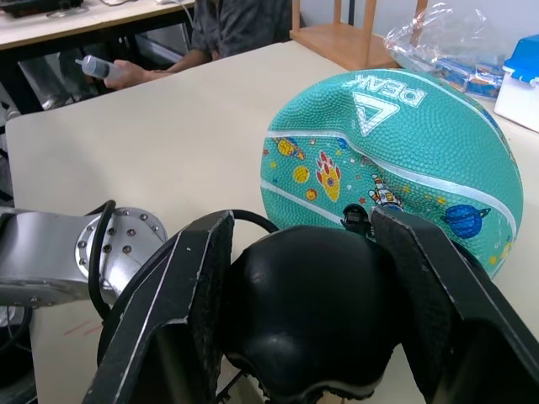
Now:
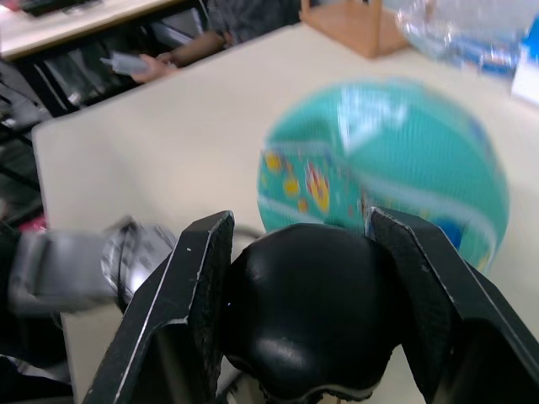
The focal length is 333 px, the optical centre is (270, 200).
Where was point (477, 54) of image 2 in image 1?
[462, 75]
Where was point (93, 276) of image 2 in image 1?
[65, 264]
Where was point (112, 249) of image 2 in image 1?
[91, 236]
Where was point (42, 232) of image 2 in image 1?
[6, 213]
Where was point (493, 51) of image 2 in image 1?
[477, 74]
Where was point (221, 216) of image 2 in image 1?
on the gripper
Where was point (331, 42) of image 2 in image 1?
[320, 59]
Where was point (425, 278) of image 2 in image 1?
on the gripper
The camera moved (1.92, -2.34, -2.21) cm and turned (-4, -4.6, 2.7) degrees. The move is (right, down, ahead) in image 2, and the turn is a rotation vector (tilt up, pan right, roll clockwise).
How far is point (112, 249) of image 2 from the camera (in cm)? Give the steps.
In image 1: (91, 236)
Lens distortion: small
Without the rotation = (91, 236) rotated by (4, 4.6, -2.7) degrees = (126, 219)
Disparity in y = 219 − 249 = -30 px
Pixels from centre = 219 − 200 = 19 px
Depth = (focal length × move down − pixels from centre × move ahead) ÷ disparity = (333 × (-2.34) − 19 × (-2.21)) ÷ (-30) = (-779.22 − (-41.99)) ÷ (-30) = -737.23 ÷ (-30) = 24.6 cm
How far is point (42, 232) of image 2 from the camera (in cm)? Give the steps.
In image 1: (6, 213)
Lens distortion: small
Without the rotation = (6, 213) rotated by (4, 4.6, -2.7) degrees = (48, 201)
Disparity in y = 201 − 232 = -31 px
Pixels from centre = 201 − 200 = 1 px
Depth = (focal length × move down − pixels from centre × move ahead) ÷ disparity = (333 × (-2.34) − 1 × (-2.21)) ÷ (-31) = (-779.22 − (-2.21)) ÷ (-31) = -777.01 ÷ (-31) = 25.1 cm
